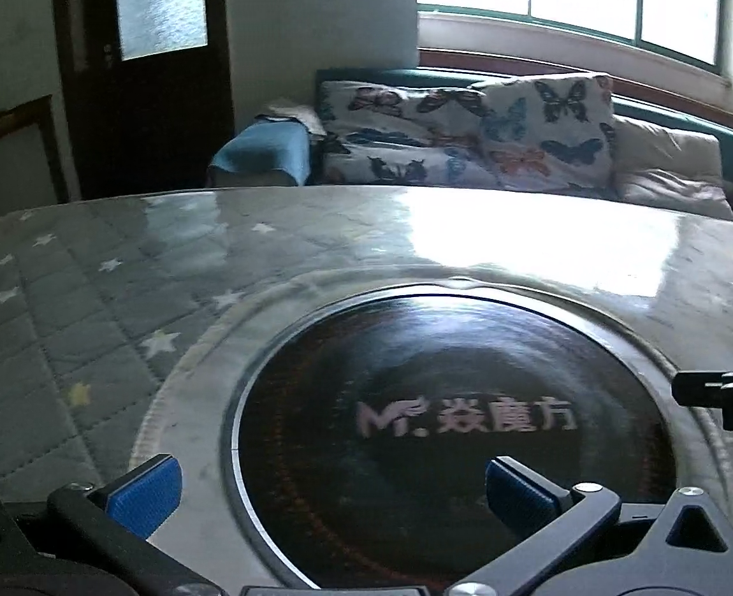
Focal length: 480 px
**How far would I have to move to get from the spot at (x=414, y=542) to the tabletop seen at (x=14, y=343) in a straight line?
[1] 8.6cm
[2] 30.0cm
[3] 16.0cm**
[2]

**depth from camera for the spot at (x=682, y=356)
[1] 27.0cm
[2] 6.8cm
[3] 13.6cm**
[1]

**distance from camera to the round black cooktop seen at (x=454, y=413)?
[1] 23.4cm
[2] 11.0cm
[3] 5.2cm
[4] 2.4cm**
[1]

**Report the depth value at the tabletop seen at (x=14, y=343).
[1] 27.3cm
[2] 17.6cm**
[1]

